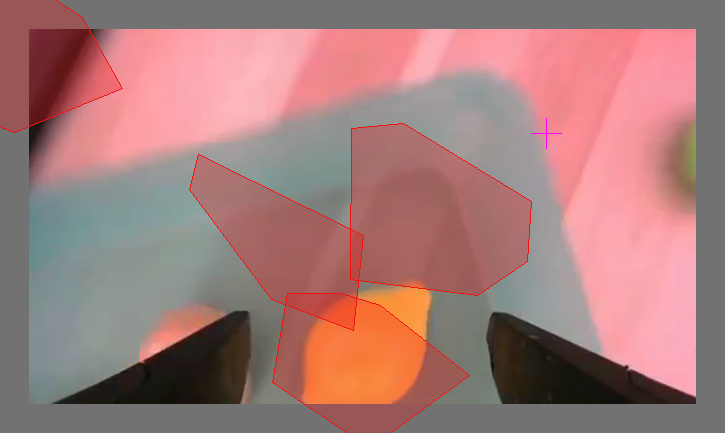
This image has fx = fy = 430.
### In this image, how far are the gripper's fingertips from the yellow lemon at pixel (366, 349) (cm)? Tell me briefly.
3.8 centimeters.

